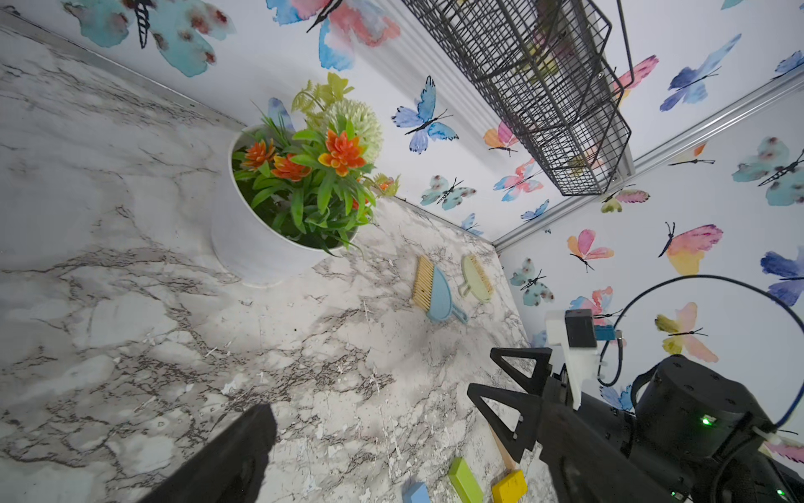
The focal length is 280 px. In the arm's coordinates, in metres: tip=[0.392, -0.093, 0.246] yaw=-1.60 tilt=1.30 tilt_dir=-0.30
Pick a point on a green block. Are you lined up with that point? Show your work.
Green block: at (465, 477)
Spot straight below the gripper: (201, 474)
Gap right in the picture ≈ 0.334 m
Gap up in the picture ≈ 0.019 m
Picture right, in the arm's axes = (cos(yaw), sin(yaw)) = (cos(-1.60), sin(-1.60)) = (-0.029, -1.000)
Picture up, in the arm's axes = (-sin(yaw), cos(yaw)) = (1.000, -0.029)
Move = gap right * picture right + gap up * picture up = 0.334 * (-0.029, -1.000) + 0.019 * (1.000, -0.029) = (0.009, -0.335) m
Target = tip + move = (0.392, -0.093) + (0.009, -0.335) = (0.401, -0.428) m
Distance to move = sqrt(0.009^2 + (-0.335)^2) = 0.335 m
Lined up (within 0.02 m)? 0.335 >= 0.02, so no
